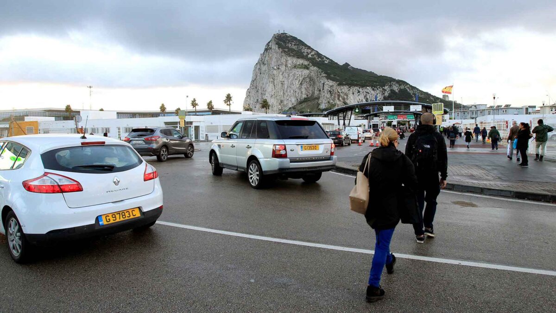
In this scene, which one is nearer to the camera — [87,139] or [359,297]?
[359,297]

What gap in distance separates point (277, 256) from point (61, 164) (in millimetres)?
2899

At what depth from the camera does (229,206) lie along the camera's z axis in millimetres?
6840

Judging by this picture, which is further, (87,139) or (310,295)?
(87,139)

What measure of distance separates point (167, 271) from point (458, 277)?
3194mm

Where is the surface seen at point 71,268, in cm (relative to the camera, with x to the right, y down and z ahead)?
(-239, 130, 387)

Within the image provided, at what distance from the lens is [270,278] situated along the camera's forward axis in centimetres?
357

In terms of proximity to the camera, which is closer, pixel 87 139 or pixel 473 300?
pixel 473 300

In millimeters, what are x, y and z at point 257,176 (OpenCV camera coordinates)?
(-540, 534, 8766)

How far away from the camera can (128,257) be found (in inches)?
165

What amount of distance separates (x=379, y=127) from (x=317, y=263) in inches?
2831

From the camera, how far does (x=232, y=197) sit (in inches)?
303

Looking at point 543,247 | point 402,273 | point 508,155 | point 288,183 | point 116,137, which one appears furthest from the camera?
point 116,137

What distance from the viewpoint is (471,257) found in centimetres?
420

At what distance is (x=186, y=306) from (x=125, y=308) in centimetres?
55

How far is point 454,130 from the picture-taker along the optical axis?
81.9 feet

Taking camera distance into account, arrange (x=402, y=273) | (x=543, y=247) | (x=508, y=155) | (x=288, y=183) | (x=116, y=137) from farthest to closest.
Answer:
(x=116, y=137) > (x=508, y=155) > (x=288, y=183) > (x=543, y=247) > (x=402, y=273)

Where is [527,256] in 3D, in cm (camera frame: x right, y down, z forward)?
(314, 126, 422)

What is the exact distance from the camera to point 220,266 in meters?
3.88

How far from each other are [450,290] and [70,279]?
397cm

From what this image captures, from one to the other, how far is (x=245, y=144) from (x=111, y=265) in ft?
18.6

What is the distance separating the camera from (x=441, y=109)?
94.3 feet

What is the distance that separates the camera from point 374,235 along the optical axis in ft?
16.4
